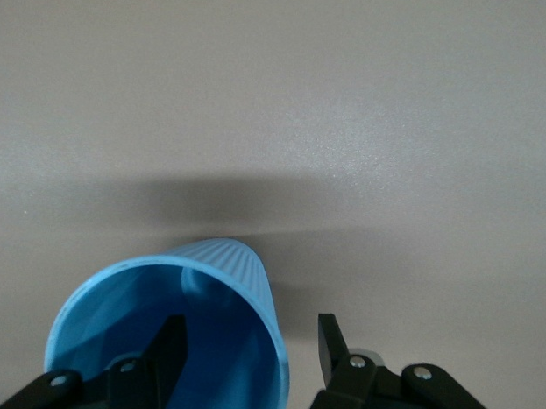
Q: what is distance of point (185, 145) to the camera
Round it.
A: approximately 20 cm
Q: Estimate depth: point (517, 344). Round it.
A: approximately 21 cm
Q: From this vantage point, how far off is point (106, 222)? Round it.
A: approximately 21 cm
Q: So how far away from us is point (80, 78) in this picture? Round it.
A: approximately 20 cm
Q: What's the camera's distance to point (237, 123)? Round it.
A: approximately 20 cm
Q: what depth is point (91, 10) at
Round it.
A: approximately 20 cm
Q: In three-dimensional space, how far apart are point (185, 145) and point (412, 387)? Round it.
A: approximately 17 cm
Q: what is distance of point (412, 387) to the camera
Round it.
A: approximately 10 cm
